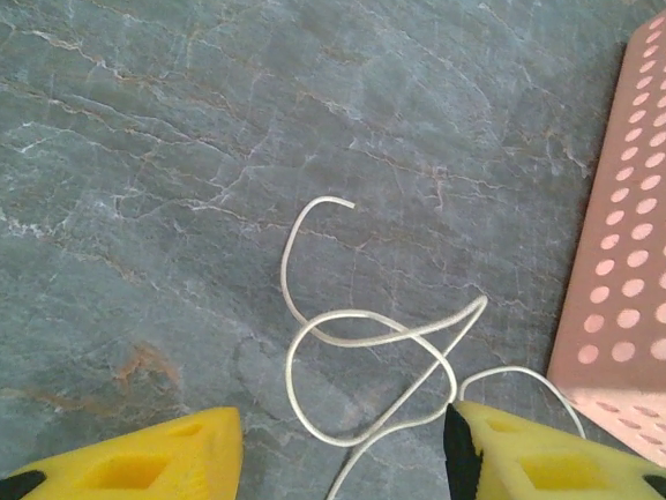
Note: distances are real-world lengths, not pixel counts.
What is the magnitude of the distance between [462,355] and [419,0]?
176mm

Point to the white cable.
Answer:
(371, 341)

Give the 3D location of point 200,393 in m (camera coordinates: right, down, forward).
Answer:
(-0.042, 0.045, 0.142)

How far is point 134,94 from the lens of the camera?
0.16m

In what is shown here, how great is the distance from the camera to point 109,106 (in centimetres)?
15.1

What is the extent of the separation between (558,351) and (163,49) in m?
0.20

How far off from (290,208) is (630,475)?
0.13m

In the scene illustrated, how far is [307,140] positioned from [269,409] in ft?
0.34

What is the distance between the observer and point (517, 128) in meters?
0.24

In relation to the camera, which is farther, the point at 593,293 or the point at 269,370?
the point at 593,293

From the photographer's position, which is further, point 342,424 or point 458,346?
point 458,346

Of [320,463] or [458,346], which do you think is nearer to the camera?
[320,463]

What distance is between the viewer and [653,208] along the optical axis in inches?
7.91

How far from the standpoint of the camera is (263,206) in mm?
167

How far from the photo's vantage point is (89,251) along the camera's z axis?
0.14 m

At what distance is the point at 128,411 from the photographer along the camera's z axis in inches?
5.20

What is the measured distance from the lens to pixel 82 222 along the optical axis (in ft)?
0.46

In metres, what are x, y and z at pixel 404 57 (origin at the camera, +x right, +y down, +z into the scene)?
(0.034, -0.091, 0.216)
